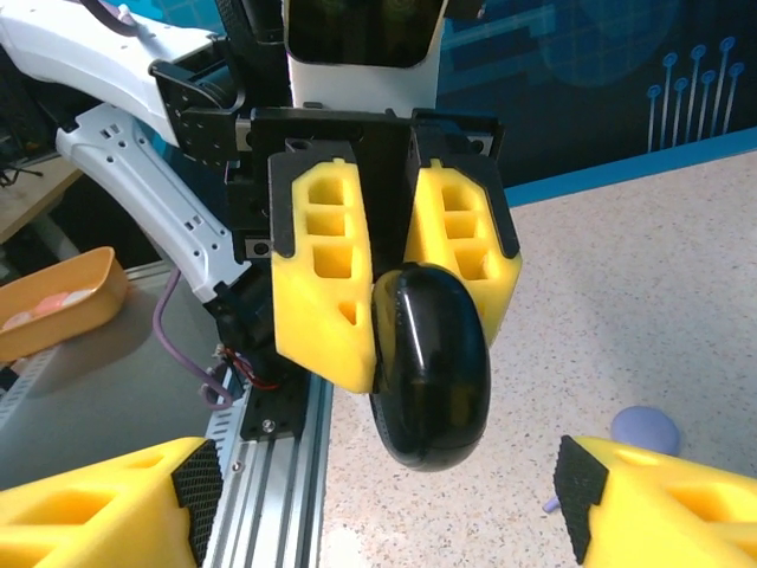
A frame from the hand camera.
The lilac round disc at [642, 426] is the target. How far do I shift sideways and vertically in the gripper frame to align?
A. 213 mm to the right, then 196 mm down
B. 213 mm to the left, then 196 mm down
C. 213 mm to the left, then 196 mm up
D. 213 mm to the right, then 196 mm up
A

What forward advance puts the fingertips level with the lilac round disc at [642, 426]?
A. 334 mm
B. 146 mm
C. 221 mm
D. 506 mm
C

